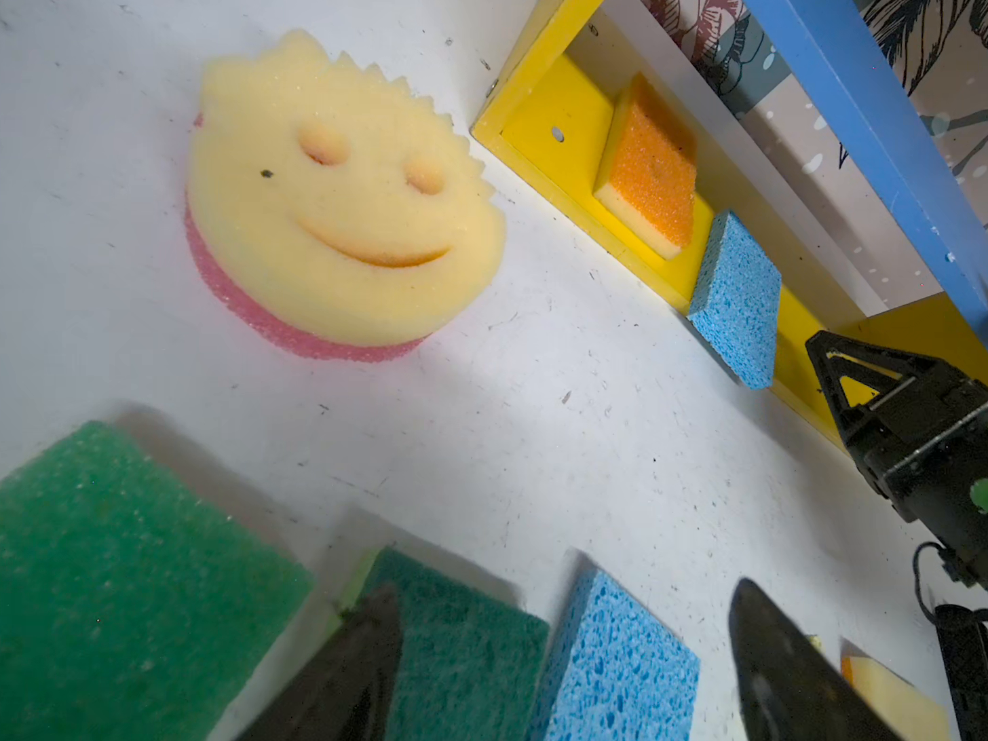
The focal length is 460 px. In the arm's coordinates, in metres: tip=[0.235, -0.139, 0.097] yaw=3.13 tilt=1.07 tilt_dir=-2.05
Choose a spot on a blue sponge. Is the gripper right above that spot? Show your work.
Blue sponge: at (739, 302)
Going straight down, the gripper lands at: (414, 592)
Error right in the picture: about 0.216 m
Error up in the picture: about 0.167 m
Picture right, in the arm's axes = (cos(yaw), sin(yaw)) = (cos(3.13), sin(3.13)) = (-1.000, 0.012)
Picture up, in the arm's axes = (-sin(yaw), cos(yaw)) = (-0.012, -1.000)
Move = error right * picture right + error up * picture up = 0.216 * (-1.000, 0.012) + 0.167 * (-0.012, -1.000) = (-0.218, -0.164) m
Target = tip + move = (0.235, -0.139) + (-0.218, -0.164) = (0.017, -0.303) m
Distance to move = sqrt((-0.218)^2 + (-0.164)^2) = 0.273 m
Lined up (within 0.02 m)? 0.273 >= 0.02, so no
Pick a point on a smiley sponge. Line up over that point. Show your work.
Smiley sponge: at (336, 201)
Going straight down, the gripper lands at: (414, 592)
Error right in the picture: about -0.048 m
Error up in the picture: about 0.107 m
Picture right, in the arm's axes = (cos(yaw), sin(yaw)) = (cos(3.13), sin(3.13)) = (-1.000, 0.012)
Picture up, in the arm's axes = (-sin(yaw), cos(yaw)) = (-0.012, -1.000)
Move = error right * picture right + error up * picture up = -0.048 * (-1.000, 0.012) + 0.107 * (-0.012, -1.000) = (0.047, -0.108) m
Target = tip + move = (0.235, -0.139) + (0.047, -0.108) = (0.282, -0.247) m
Distance to move = sqrt(0.047^2 + (-0.108)^2) = 0.118 m
Already lined up (within 0.02 m)? 0.118 >= 0.02, so no
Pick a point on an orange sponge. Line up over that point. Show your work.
Orange sponge: at (654, 174)
Going straight down, the gripper lands at: (414, 592)
Error right in the picture: about 0.125 m
Error up in the picture: about 0.221 m
Picture right, in the arm's axes = (cos(yaw), sin(yaw)) = (cos(3.13), sin(3.13)) = (-1.000, 0.012)
Picture up, in the arm's axes = (-sin(yaw), cos(yaw)) = (-0.012, -1.000)
Move = error right * picture right + error up * picture up = 0.125 * (-1.000, 0.012) + 0.221 * (-0.012, -1.000) = (-0.128, -0.220) m
Target = tip + move = (0.235, -0.139) + (-0.128, -0.220) = (0.107, -0.359) m
Distance to move = sqrt((-0.128)^2 + (-0.220)^2) = 0.255 m
Already lined up (within 0.02 m)? 0.255 >= 0.02, so no
